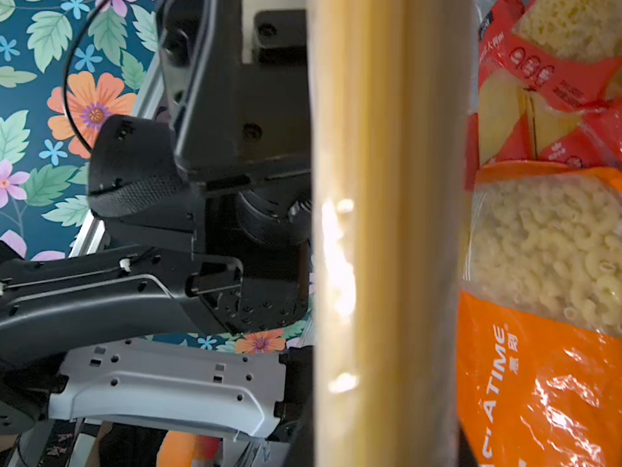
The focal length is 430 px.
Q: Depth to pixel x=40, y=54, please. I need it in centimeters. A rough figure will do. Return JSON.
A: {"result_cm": 63}
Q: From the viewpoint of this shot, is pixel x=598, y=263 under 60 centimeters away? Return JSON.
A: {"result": true}
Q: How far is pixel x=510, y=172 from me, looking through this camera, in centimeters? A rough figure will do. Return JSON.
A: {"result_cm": 39}
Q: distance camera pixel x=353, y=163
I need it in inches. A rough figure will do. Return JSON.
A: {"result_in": 2}
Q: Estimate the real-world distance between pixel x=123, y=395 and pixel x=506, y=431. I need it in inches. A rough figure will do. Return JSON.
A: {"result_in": 13}
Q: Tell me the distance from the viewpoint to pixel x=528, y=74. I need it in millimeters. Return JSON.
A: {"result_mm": 373}
